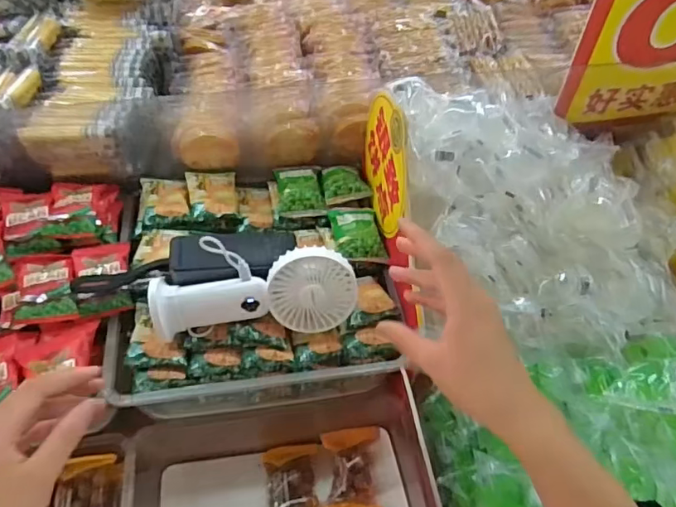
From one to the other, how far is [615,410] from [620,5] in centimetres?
40.9

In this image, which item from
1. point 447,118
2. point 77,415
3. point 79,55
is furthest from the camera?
point 79,55

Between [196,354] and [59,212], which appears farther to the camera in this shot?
[59,212]

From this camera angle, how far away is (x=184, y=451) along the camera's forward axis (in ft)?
1.95

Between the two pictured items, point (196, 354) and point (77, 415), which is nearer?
point (77, 415)

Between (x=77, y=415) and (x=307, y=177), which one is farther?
(x=307, y=177)

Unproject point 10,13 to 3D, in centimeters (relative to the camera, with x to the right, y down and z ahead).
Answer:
(-44.5, -32.6, 70.1)

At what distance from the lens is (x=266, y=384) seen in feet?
1.76

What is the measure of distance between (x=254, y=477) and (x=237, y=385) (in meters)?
0.14

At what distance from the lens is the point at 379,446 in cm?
59.7

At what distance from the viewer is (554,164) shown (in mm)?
530

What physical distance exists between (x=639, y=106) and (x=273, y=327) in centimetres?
53.5

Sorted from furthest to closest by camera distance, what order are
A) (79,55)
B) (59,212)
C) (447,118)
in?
(79,55), (59,212), (447,118)

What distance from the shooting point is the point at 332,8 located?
2.578ft

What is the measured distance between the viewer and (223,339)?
1.715ft

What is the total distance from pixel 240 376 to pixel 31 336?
0.21 m

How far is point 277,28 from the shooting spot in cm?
77.6

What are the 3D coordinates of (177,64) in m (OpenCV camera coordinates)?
(-0.235, -0.278, 0.758)

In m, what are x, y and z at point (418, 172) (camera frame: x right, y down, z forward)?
(0.078, -0.078, 0.501)

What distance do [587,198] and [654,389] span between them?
182mm

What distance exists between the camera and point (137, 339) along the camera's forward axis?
0.52m

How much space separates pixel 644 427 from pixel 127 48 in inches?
29.53

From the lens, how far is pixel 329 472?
605 millimetres
